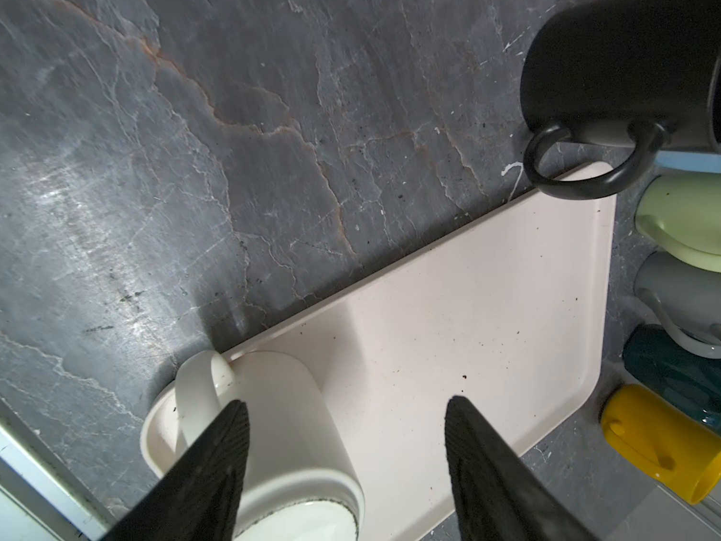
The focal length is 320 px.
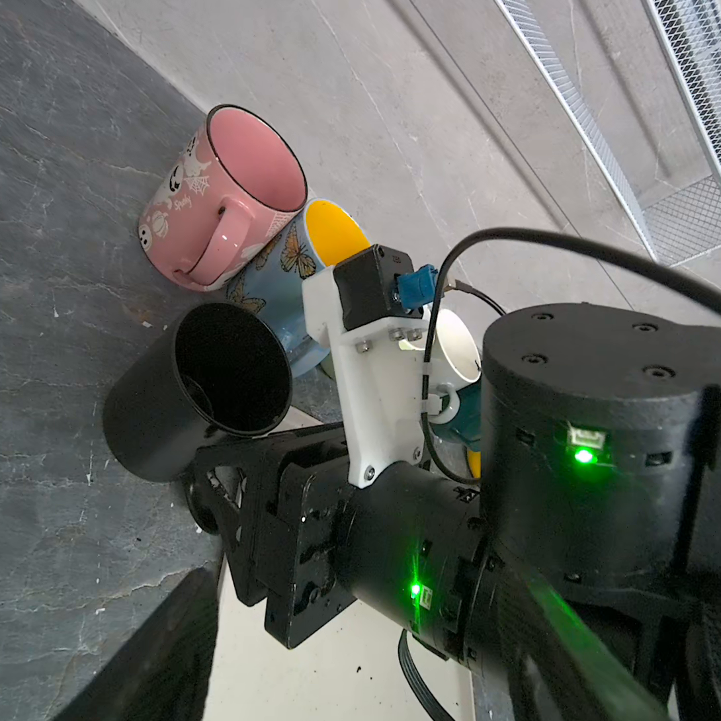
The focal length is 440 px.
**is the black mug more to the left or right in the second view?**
left

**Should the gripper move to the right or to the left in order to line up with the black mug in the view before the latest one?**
right

